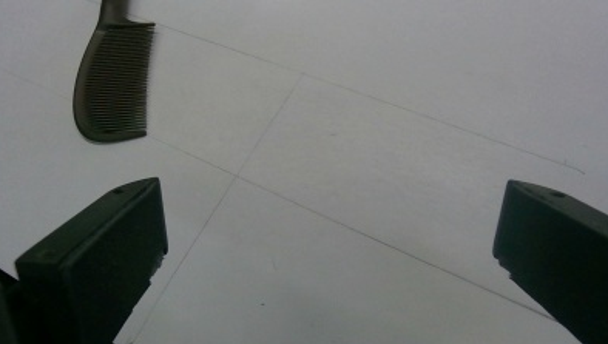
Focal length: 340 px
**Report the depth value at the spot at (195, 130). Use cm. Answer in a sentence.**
The camera's distance to the spot at (195, 130) comes out to 22.4 centimetres.

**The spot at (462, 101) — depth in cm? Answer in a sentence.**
In this image, the depth of the spot at (462, 101) is roughly 22.9 centimetres.

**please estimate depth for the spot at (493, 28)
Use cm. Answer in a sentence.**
The distance from the camera to the spot at (493, 28) is 26.0 centimetres.

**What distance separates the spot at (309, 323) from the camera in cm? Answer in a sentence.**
The camera is separated from the spot at (309, 323) by 16.9 centimetres.

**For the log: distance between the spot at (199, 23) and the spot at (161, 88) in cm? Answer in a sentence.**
The Euclidean distance from the spot at (199, 23) to the spot at (161, 88) measures 7.1 centimetres.

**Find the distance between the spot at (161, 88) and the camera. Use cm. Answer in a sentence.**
From the viewpoint of this photo, the spot at (161, 88) is 24.2 centimetres away.

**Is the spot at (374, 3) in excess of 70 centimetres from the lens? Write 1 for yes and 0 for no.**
0

